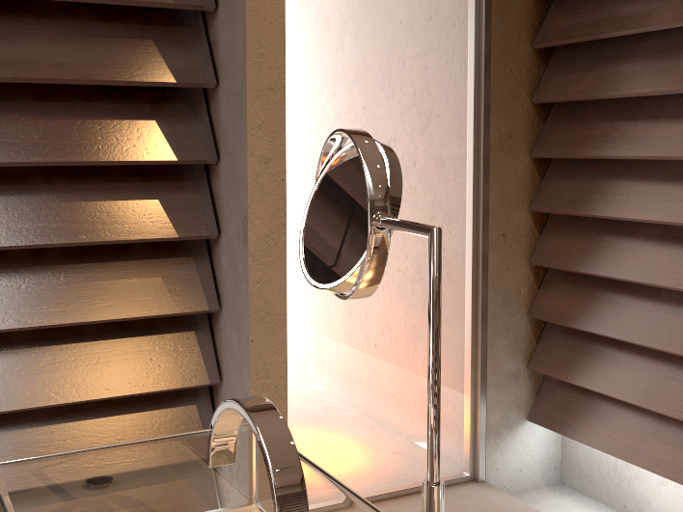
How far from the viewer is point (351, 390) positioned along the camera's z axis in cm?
281

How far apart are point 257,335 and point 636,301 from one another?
4.34 feet

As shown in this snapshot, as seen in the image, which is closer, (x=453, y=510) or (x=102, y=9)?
(x=102, y=9)

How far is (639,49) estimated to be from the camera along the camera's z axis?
2.67 meters

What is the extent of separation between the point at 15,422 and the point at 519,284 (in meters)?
1.77

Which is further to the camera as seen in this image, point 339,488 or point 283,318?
point 283,318

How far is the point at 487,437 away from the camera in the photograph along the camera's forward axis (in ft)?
10.1

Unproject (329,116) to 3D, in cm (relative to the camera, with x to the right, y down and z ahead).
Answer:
(-4, -44, 266)

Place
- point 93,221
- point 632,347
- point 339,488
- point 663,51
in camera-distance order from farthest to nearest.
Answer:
point 632,347 → point 663,51 → point 93,221 → point 339,488

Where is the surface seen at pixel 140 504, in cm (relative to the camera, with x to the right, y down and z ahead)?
(-25, 31, 108)

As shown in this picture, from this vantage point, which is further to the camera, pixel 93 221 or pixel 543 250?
pixel 543 250

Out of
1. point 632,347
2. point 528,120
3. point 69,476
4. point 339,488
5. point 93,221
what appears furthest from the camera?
point 528,120

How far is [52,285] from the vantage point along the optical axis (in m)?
2.01

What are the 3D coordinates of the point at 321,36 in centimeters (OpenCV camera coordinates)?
(-6, -68, 262)

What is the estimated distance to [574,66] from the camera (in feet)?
9.48

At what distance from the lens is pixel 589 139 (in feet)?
9.22

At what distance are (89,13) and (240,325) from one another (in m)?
0.84

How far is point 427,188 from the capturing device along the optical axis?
2.87m

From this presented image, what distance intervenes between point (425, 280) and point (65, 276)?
1292 millimetres

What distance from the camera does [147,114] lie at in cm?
209

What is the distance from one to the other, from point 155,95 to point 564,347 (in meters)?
1.69

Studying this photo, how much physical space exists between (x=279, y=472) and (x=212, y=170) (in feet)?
5.22

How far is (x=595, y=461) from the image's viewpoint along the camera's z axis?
3.11 metres
